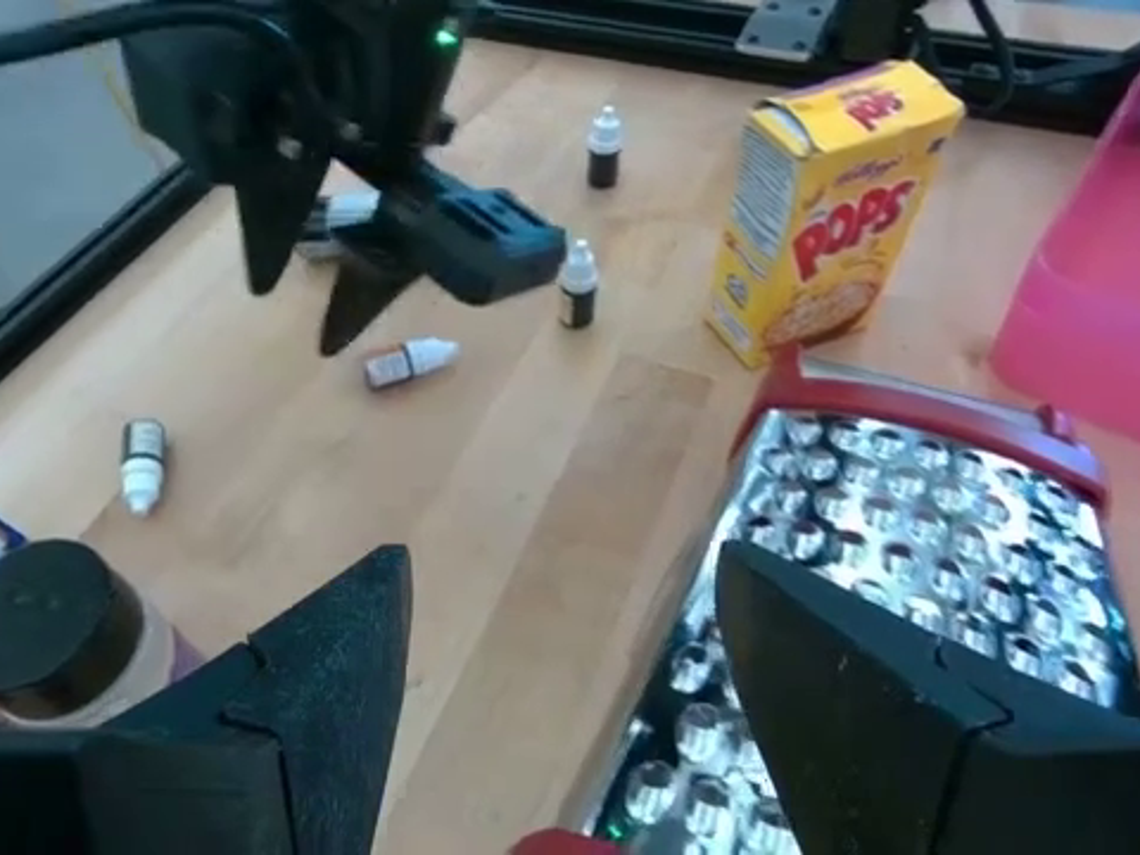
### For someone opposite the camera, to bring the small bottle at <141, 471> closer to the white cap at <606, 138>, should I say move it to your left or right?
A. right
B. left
B.

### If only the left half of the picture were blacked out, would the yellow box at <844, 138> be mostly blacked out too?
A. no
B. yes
A.

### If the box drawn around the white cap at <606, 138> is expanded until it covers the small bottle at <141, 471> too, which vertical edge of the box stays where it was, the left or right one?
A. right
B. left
A.

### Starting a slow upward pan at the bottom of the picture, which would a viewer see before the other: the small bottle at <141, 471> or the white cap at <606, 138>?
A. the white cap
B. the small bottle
B.

